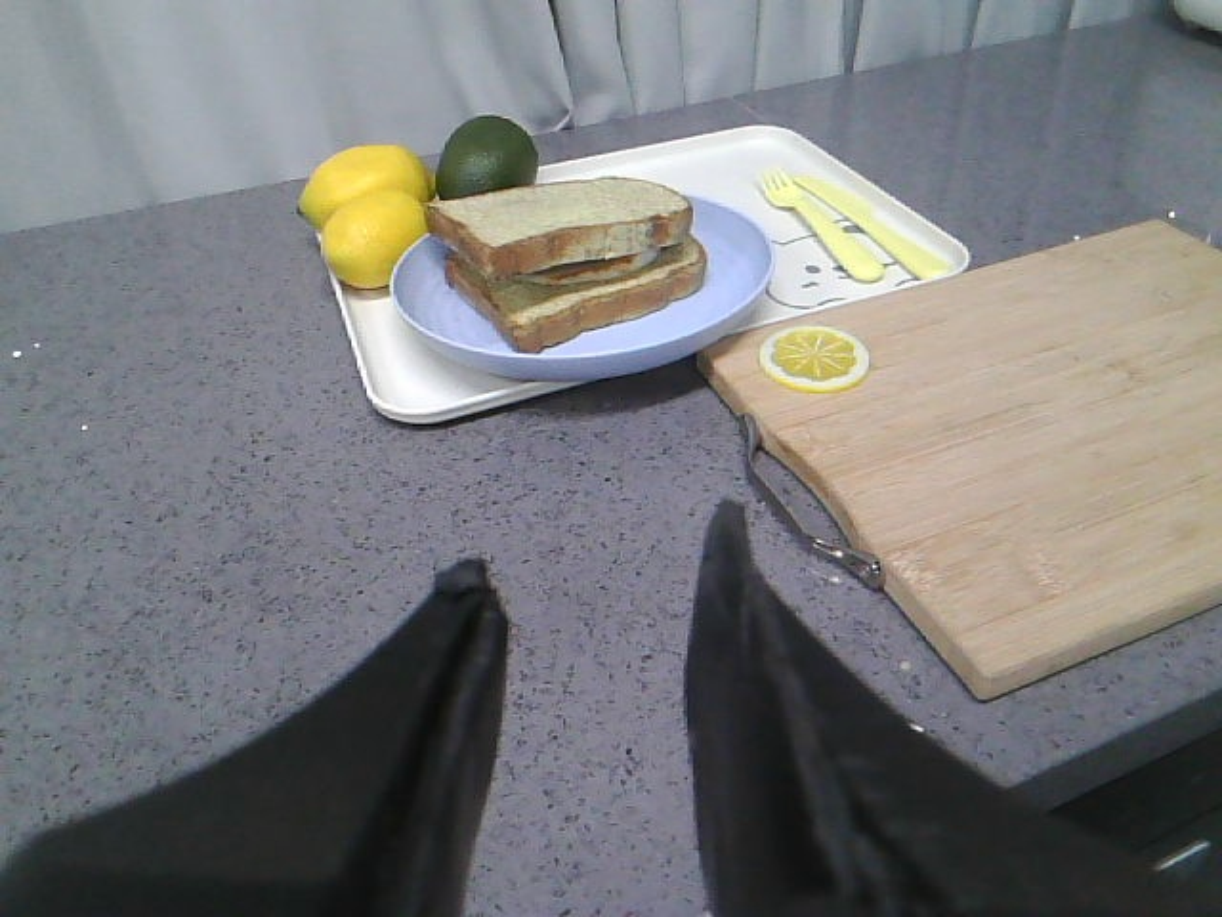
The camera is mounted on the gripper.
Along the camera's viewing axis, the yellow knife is 58.7 cm out.
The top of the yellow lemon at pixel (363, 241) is 5.4 cm above the counter.
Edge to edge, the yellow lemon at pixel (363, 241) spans 4.6 cm.
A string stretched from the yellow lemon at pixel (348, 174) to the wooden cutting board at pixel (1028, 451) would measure 43.8 cm.
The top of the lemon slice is 2.1 cm above the counter.
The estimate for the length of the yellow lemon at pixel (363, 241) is 7.0 cm.
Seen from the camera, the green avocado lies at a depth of 62.8 cm.
